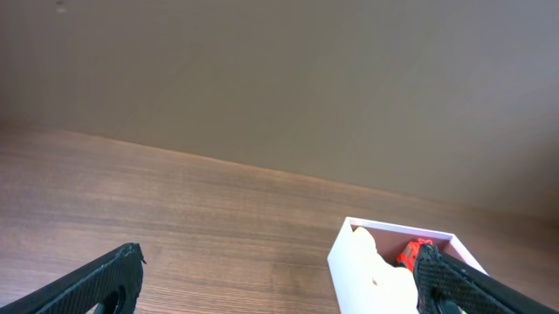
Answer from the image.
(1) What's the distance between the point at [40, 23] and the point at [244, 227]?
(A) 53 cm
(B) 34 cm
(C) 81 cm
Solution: A
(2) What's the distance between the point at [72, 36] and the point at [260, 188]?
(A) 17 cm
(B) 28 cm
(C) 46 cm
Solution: C
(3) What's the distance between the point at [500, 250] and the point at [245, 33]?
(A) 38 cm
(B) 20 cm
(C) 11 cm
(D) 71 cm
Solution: D
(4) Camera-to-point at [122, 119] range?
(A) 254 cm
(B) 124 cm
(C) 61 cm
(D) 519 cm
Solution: C
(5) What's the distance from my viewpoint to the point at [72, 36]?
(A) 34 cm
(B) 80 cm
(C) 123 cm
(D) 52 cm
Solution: D
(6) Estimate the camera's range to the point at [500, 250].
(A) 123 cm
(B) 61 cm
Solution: B
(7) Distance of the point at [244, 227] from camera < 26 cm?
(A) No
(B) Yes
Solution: A
